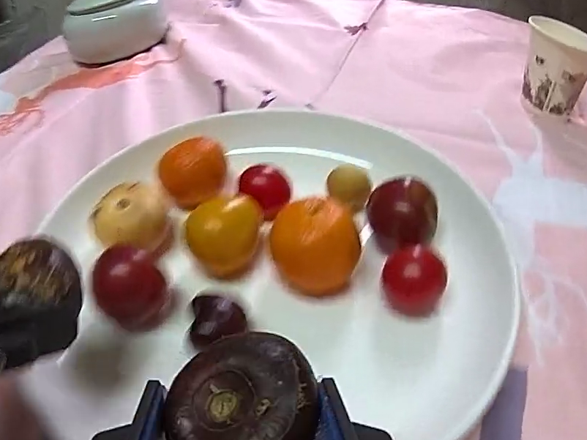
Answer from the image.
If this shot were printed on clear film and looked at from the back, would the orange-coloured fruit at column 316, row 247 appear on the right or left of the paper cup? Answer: right
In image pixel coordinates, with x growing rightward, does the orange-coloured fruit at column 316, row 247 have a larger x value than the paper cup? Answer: no
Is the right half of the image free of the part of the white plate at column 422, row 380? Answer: no
